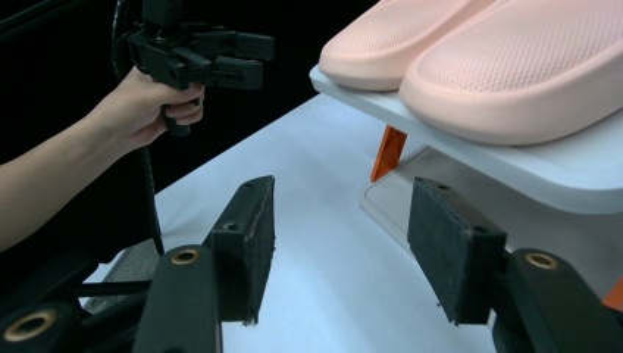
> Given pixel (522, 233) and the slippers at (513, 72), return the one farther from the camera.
pixel (522, 233)
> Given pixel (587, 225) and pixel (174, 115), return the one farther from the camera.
pixel (174, 115)
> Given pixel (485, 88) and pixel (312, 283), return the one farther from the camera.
pixel (312, 283)
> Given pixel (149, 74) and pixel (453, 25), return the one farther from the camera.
pixel (149, 74)
